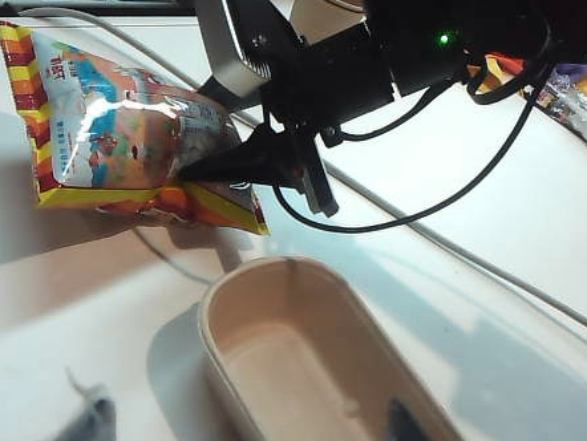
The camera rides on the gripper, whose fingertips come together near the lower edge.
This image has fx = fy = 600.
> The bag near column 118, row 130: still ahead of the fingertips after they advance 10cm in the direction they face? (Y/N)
Y
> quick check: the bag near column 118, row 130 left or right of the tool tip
left
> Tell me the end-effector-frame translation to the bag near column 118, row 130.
left 9.5cm, down 5.7cm and forward 23.6cm
